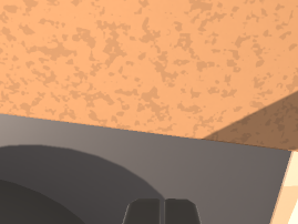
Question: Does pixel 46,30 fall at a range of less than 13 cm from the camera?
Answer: yes

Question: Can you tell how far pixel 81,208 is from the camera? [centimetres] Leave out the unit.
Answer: 16.3

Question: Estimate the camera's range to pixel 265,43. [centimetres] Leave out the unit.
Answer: 8.0

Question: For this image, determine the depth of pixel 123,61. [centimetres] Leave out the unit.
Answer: 8.2

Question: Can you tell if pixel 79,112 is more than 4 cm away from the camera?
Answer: yes

